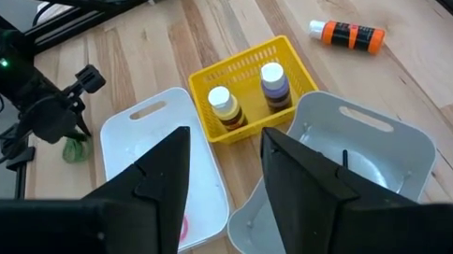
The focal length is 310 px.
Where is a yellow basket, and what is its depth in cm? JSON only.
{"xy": [233, 73], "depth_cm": 46.4}
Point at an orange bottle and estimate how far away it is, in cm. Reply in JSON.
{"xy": [352, 35], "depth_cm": 42.7}
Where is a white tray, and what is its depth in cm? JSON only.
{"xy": [129, 136], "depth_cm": 47.2}
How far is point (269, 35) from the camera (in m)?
0.513
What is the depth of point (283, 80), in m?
0.361
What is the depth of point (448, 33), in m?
0.414
